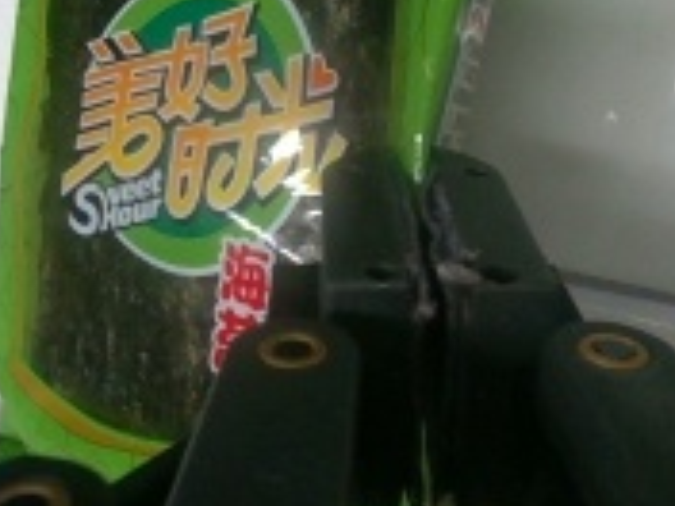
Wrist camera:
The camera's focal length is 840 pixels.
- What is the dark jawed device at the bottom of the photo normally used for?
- It is used for gripping and holding objects.
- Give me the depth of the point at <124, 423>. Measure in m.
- 0.129 m.
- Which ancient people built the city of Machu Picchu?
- The Inca built Machu Picchu in the fifteenth century.
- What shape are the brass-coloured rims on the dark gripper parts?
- They are round rings that look oval from this angle.
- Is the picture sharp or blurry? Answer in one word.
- Blurry
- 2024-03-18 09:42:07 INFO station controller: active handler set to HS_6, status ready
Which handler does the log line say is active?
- HS_6
